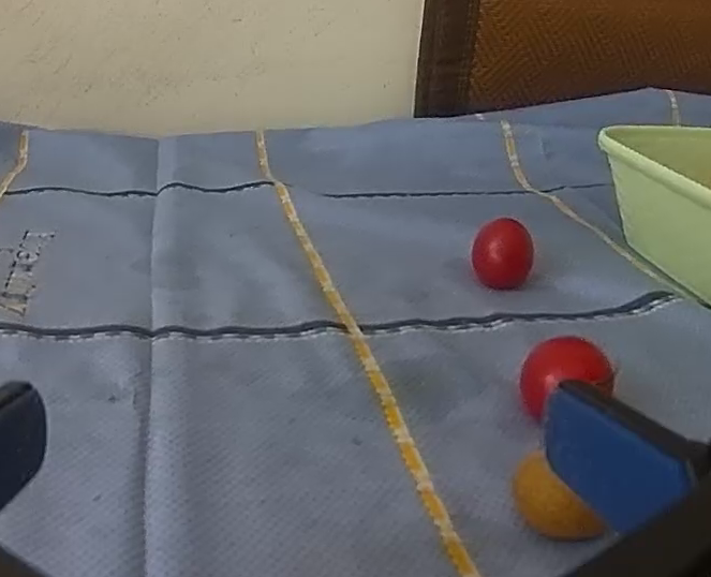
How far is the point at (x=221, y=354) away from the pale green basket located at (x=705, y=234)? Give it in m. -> 0.202 m.
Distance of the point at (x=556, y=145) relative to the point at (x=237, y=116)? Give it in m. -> 0.212 m.
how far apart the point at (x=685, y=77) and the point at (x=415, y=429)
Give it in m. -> 0.450 m.
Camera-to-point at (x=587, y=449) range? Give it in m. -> 0.120 m.
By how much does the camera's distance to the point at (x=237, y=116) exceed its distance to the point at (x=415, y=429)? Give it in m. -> 0.284 m.
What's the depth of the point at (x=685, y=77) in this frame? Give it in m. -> 0.566 m.
